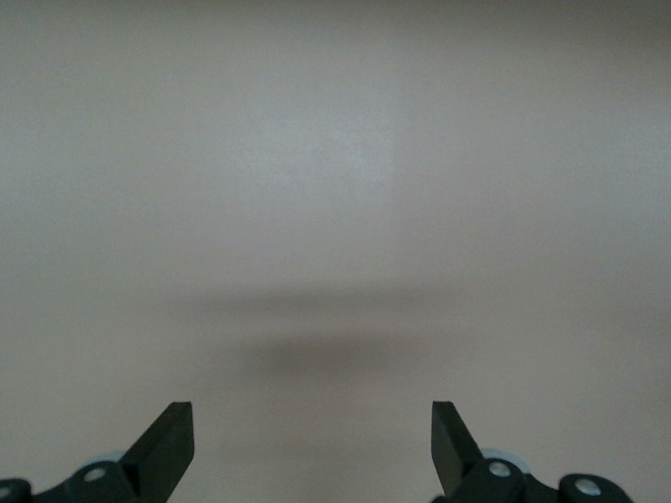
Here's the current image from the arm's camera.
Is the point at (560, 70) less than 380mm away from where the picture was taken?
no

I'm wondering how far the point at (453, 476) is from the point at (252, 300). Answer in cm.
46.6

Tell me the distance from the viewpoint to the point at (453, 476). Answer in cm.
12.0

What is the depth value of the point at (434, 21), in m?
0.535

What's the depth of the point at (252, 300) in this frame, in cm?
56.1

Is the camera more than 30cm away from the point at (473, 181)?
yes

